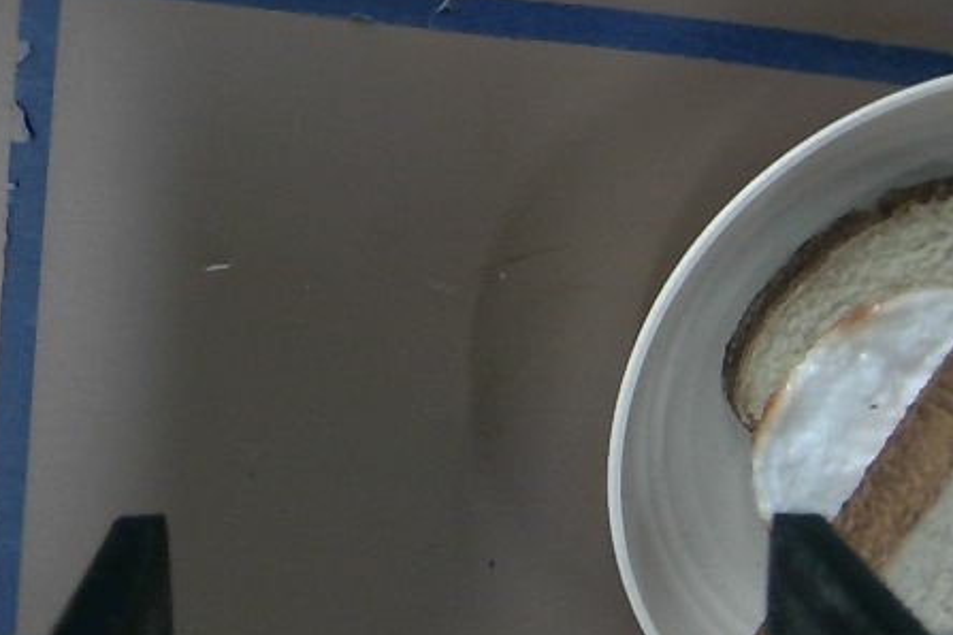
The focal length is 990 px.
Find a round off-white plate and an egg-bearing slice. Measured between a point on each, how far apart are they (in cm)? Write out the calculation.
Round off-white plate: at (666, 482), depth ≈ 25.7 cm
Egg-bearing slice: at (860, 386), depth ≈ 24.4 cm
Offset across the image ≈ 5.2 cm
Depth offset = 25.7 − 24.4 = 1.3 cm
Distance = √(offset across the image² + depth offset²) = √(5.2² + 1.3²) = 5.4 cm
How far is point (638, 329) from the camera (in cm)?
26.6
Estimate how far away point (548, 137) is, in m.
0.255
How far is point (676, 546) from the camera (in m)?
0.258
